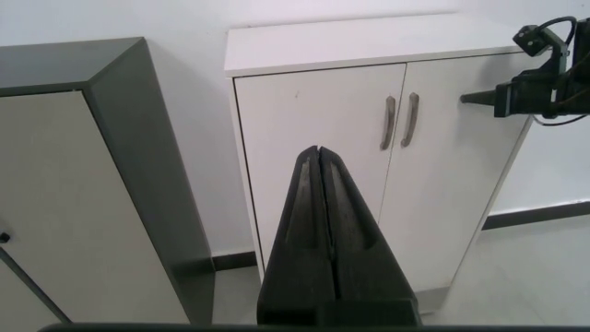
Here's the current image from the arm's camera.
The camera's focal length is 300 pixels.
Prompt: How far does the camera sit from point [305, 117]? Roughly is fine.
Response: ~43 centimeters.

Prompt: What's the distance to point [26, 171] from the camera position? Roughly is fine.
Response: ~42 centimeters.

Prompt: Find the real distance, not the image one, between point [494, 132] and point [88, 100]. Roughly is fine.
Response: ~61 centimeters.

Prompt: Which one is less deep in the scene, point [88, 100] or point [165, 307]?
Response: Point [88, 100].

